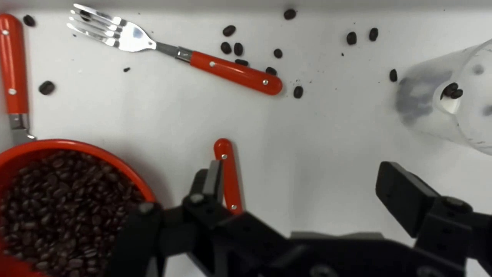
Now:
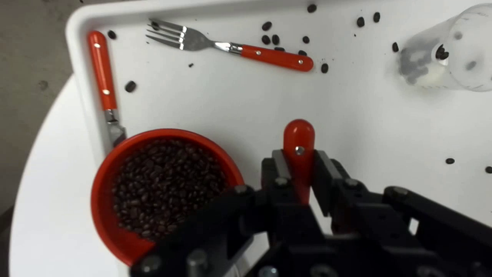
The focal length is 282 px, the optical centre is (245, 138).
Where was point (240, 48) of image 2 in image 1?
[189, 55]
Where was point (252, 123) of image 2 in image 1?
[200, 150]
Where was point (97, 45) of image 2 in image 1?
[6, 32]
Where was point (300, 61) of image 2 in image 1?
[264, 82]
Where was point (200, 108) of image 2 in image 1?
[134, 125]
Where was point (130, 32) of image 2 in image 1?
[53, 20]
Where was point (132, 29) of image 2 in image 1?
[56, 17]
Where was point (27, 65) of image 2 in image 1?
hidden
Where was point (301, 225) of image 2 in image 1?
on the gripper
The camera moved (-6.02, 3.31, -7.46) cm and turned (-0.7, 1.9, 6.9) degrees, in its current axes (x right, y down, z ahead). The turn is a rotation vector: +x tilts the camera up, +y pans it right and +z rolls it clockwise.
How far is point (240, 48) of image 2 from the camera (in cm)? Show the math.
Same point in image 1: (189, 55)
Lens distortion: small
Corrected for the turn = (189, 55) rotated by (0.7, -1.9, -6.9) degrees = (169, 59)
Parallax in x = 169 - 240 = -71 px
Pixels from centre = 169 - 245 = -76 px
Depth = (focal length * move right - pixels from centre * move ahead) / parallax = (282 * (-6.02) - (-76) * (-7.46)) / (-71) = (-1697.64 - 566.96) / (-71) = -2264.6 / (-71) = 31.9 cm
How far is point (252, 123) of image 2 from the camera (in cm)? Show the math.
Same point in image 1: (200, 150)
Lens distortion: small
Corrected for the turn = (200, 150) rotated by (0.7, -1.9, -6.9) degrees = (192, 153)
Parallax in x = 192 - 252 = -60 px
Pixels from centre = 192 - 245 = -53 px
Depth = (focal length * move right - pixels from centre * move ahead) / parallax = (282 * (-6.02) - (-53) * (-7.46)) / (-60) = (-1697.64 - 395.38) / (-60) = -2093.02 / (-60) = 34.9 cm
